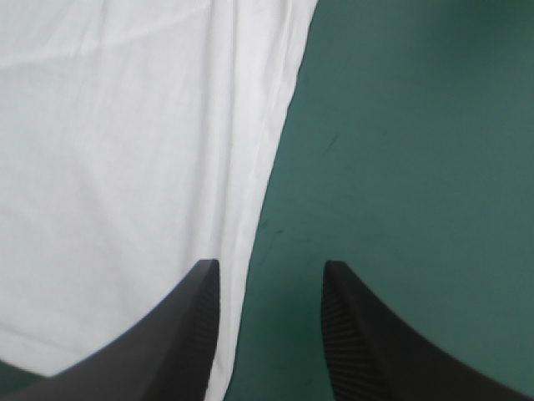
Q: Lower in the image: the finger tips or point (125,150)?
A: The finger tips.
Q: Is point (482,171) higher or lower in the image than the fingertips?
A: Higher.
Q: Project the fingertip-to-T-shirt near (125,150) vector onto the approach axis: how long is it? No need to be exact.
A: About 20 cm.
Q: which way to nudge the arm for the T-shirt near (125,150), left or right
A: Left.
